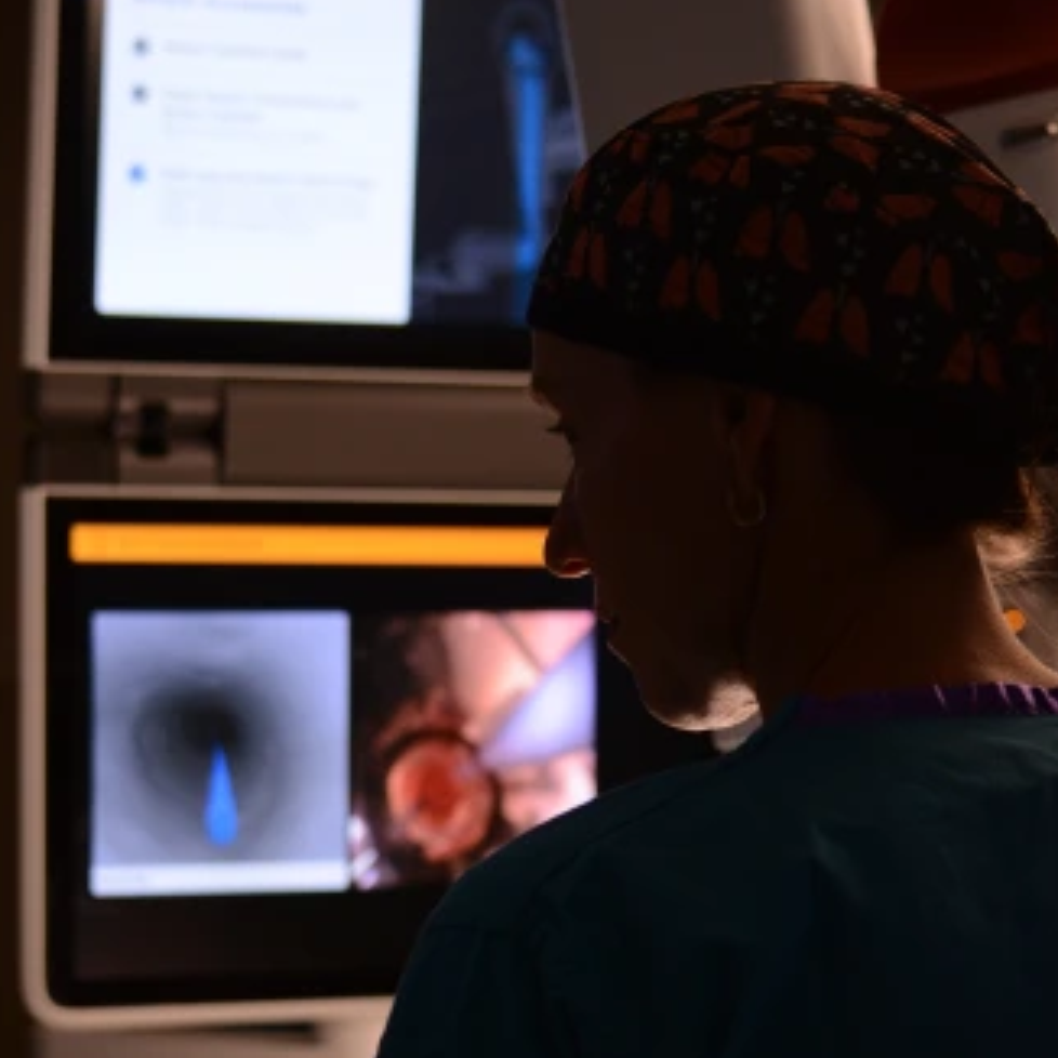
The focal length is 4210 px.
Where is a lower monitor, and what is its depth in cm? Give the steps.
Location: (290, 731)
Edge pixels: (30, 842), (589, 615)
Apparent size = √((589 - 30)² + (842 - 615)²) = 603 px
Actual size ≈ 43.0 cm
Distance from the camera = focal length × actual size / apparent size = 4210 × 43.0 / 603 = 300.2 cm
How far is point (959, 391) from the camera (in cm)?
206.5
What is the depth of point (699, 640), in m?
2.156
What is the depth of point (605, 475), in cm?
213.0
